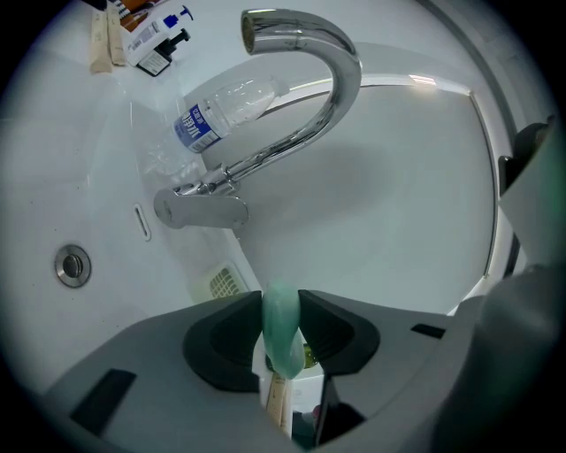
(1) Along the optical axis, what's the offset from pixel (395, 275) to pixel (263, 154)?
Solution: about -313 millimeters
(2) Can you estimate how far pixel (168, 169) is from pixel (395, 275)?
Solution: about 783 millimeters
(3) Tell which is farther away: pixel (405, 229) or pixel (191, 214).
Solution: pixel (405, 229)
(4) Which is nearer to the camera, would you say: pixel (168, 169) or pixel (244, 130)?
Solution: pixel (168, 169)
